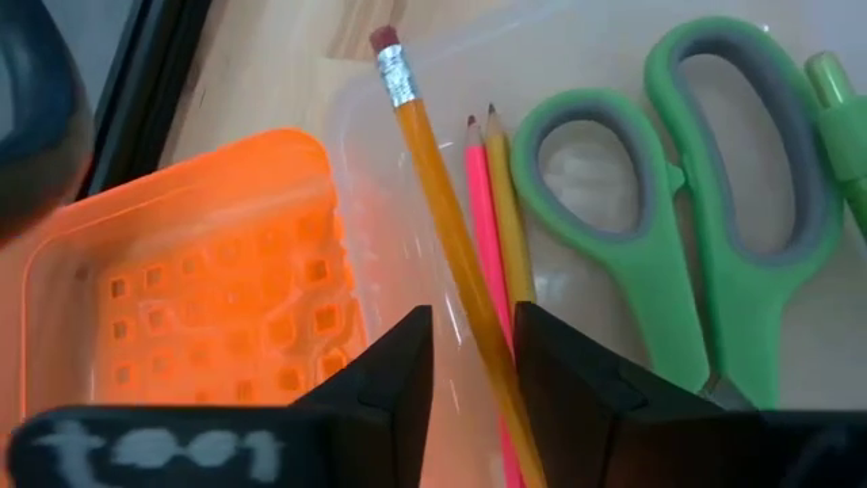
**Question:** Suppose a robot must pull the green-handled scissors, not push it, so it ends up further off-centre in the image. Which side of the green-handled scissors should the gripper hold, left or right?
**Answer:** right

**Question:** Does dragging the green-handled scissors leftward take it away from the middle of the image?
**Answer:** no

